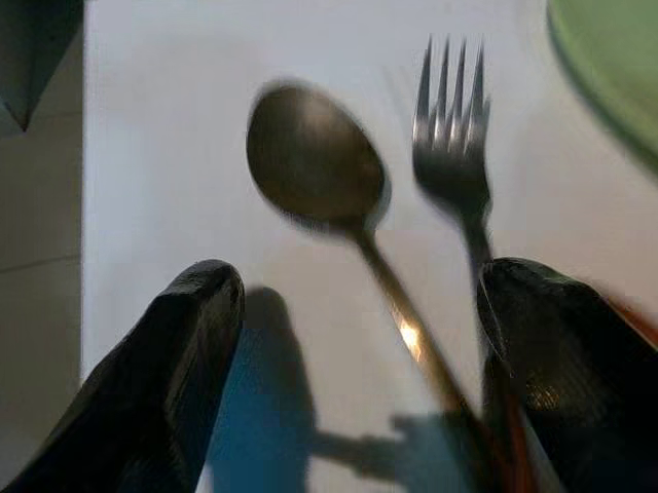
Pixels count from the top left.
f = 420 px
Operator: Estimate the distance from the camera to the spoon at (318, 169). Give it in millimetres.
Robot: The camera is 127 millimeters from the spoon at (318, 169).
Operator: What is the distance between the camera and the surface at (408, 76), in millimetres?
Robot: Around 153 millimeters.
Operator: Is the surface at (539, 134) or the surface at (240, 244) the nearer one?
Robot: It looks like the surface at (240, 244) is nearer.
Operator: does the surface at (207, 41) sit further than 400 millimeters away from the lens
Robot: No.
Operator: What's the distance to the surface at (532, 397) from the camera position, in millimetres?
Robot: Somewhere near 80 millimeters.
